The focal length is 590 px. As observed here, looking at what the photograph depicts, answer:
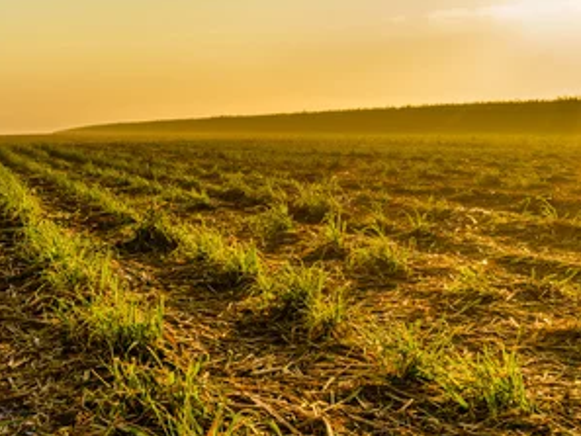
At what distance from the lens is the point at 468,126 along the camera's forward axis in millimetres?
71590

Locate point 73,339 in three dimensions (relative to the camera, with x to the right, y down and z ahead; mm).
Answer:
(-1383, 773, 3554)

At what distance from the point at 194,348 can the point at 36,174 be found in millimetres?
14252

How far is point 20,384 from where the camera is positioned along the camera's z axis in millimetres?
2948

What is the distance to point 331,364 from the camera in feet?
11.5

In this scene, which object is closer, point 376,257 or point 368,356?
point 368,356

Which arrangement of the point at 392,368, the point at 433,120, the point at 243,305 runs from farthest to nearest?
the point at 433,120 > the point at 243,305 > the point at 392,368

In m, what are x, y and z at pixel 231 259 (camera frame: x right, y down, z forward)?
(-0.56, 0.39, 5.49)

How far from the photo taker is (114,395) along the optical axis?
110 inches

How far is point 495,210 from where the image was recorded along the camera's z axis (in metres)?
10.3

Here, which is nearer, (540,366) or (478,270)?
(540,366)

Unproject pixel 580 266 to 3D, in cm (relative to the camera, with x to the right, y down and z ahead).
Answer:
(265, 49, 608)

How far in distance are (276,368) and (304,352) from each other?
12.1 inches

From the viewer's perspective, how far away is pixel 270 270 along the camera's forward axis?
5.65 meters

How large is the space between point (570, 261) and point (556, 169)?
1188cm

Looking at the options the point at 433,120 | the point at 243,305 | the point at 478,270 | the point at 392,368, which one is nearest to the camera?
the point at 392,368

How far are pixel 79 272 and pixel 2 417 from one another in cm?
219

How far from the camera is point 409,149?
28011mm

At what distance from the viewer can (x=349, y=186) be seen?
46.1 ft

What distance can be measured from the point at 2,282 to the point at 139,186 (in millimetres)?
8134

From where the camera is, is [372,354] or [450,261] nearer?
[372,354]

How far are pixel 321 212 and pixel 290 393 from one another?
6344mm

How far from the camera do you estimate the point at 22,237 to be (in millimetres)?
6758
